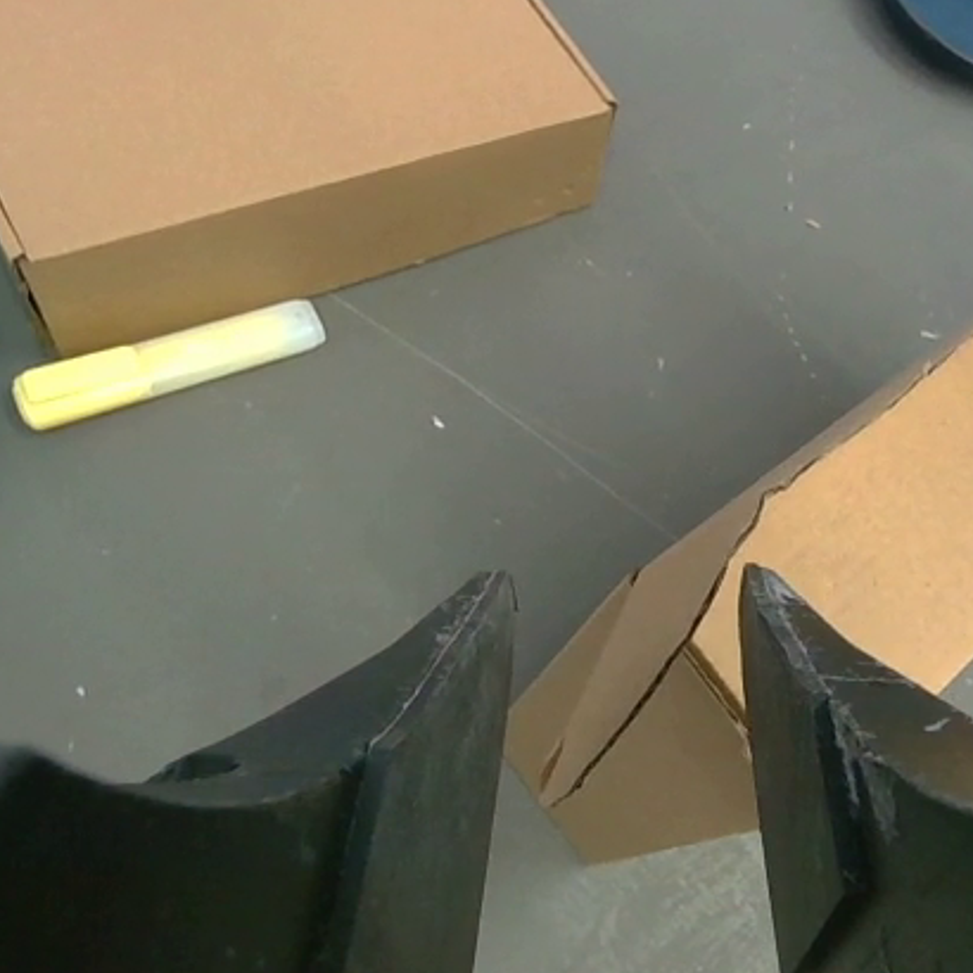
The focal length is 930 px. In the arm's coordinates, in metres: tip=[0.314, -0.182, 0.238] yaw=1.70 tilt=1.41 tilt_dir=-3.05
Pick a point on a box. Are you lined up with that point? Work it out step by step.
Box: at (217, 110)
Going straight down, the gripper lands at: (482, 829)
Gap right in the image ≈ -0.135 m
Gap up in the image ≈ 0.255 m
Image right, in the arm's axes = (cos(yaw), sin(yaw)) = (cos(1.70), sin(1.70)) = (-0.129, 0.992)
Image up, in the arm's axes = (-sin(yaw), cos(yaw)) = (-0.992, -0.129)
Move = gap right · image right + gap up · image up = -0.135 · (-0.129, 0.992) + 0.255 · (-0.992, -0.129) = (-0.236, -0.167) m
New position = tip + move = (0.314, -0.182) + (-0.236, -0.167) = (0.078, -0.349) m
Length of the move = √((-0.236)² + (-0.167)²) = 0.289 m
Lined up (within 0.02 m)? 0.289 ≥ 0.02, so no
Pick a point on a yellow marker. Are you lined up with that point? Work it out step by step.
Yellow marker: at (112, 378)
Going straight down, the gripper lands at: (482, 829)
Gap right in the image ≈ -0.159 m
Gap up in the image ≈ 0.154 m
Image right, in the arm's axes = (cos(yaw), sin(yaw)) = (cos(1.70), sin(1.70)) = (-0.129, 0.992)
Image up, in the arm's axes = (-sin(yaw), cos(yaw)) = (-0.992, -0.129)
Move = gap right · image right + gap up · image up = -0.159 · (-0.129, 0.992) + 0.154 · (-0.992, -0.129) = (-0.132, -0.178) m
New position = tip + move = (0.314, -0.182) + (-0.132, -0.178) = (0.182, -0.360) m
Length of the move = √((-0.132)² + (-0.178)²) = 0.222 m
Lined up (within 0.02 m)? 0.222 ≥ 0.02, so no
